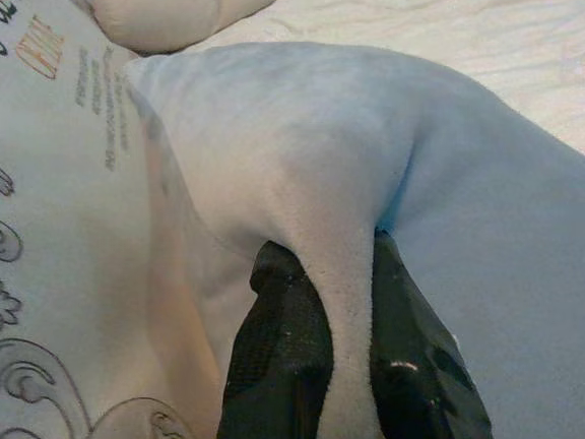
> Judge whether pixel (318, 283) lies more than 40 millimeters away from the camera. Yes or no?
Yes
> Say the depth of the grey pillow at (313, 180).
78 millimeters
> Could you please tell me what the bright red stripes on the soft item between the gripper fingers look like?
The soft item between the fingers has no red stripes, as it is a plain pale blue-grey.
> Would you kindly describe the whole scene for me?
A dark gripper is pinching a fold of a soft, plain, pale blue-grey item that looks like a pillow or cushion. To the left is a pale fabric surface printed with swirling line drawings and some lettering. At the top are a rounded beige item and a wrinkled cream-coloured cloth.
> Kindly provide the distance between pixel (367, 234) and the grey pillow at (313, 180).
14 millimeters
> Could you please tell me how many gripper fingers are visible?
There are two gripper fingers visible.
